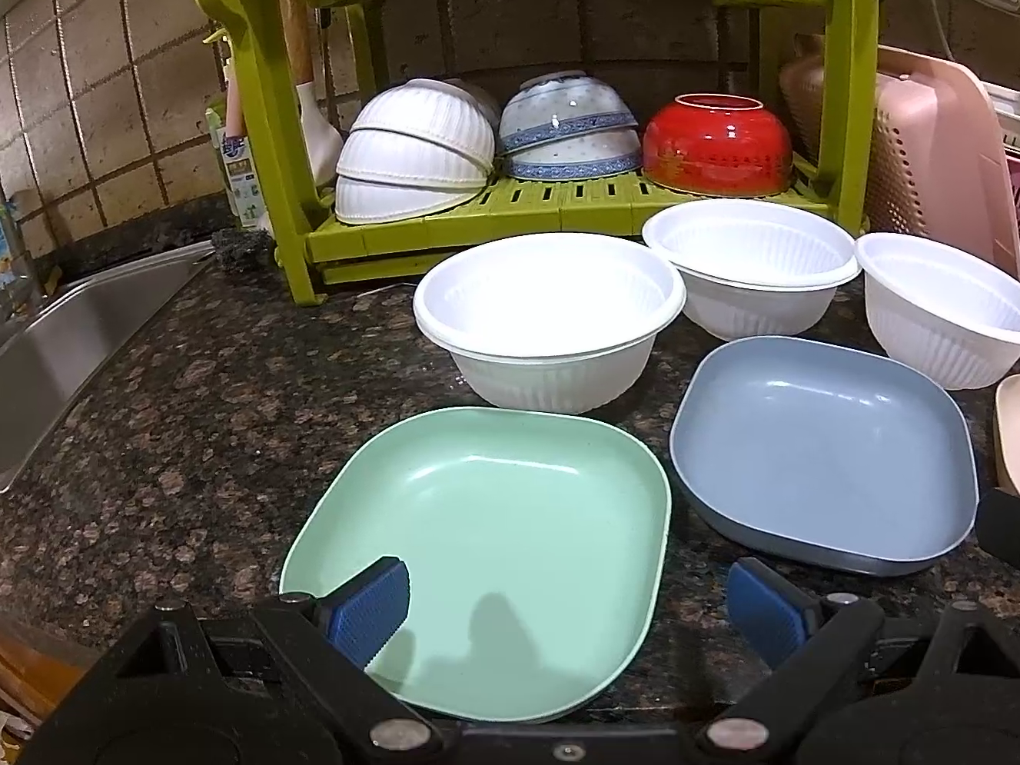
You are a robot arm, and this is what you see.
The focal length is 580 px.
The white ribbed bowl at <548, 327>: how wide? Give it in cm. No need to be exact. 11 centimeters
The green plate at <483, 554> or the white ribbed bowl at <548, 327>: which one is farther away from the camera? The white ribbed bowl is further.
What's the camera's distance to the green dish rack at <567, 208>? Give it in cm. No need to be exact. Roughly 37 centimeters.
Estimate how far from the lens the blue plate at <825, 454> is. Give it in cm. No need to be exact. I'd estimate 25 centimeters.
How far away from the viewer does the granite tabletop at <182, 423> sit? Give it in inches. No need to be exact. I'd estimate 12 inches.
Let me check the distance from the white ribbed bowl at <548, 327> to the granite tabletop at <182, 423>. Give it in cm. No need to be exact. About 24 centimeters apart.
